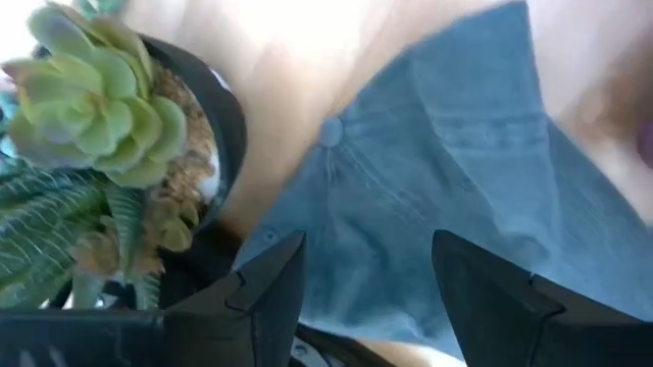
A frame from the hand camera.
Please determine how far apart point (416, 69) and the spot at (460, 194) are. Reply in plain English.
The direct distance between point (416, 69) and the spot at (460, 194) works out to 5.8 centimetres.
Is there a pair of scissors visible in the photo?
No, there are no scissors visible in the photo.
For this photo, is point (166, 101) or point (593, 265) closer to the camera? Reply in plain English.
In the comparison between point (166, 101) and point (593, 265), the closer to the camera is point (166, 101).
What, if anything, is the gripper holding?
The gripper's jaws are apart and do not appear to be holding anything.
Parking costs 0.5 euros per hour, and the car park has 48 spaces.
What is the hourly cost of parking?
0.5 euros per hour
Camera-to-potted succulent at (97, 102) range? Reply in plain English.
In camera coordinates, the potted succulent at (97, 102) has a depth of 12.4 centimetres.
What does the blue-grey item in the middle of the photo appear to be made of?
It appears to be made of fabric.
